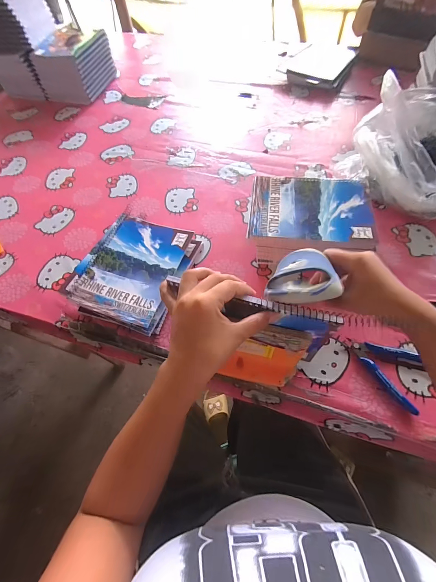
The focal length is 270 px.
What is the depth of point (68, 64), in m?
0.789
